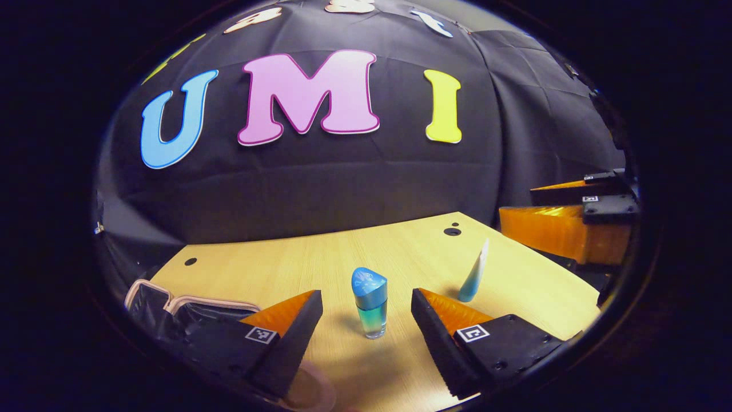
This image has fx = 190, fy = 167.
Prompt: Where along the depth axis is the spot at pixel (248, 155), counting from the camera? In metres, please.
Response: About 0.374 m.

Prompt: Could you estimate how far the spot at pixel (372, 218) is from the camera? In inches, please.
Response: About 21.7 in.

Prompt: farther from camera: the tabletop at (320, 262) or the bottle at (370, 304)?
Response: The tabletop.

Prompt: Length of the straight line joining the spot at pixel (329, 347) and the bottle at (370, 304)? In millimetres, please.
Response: About 139 mm.

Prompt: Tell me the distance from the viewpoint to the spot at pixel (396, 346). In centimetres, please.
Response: About 18.4 cm.

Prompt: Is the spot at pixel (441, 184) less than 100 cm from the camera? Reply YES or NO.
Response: YES.

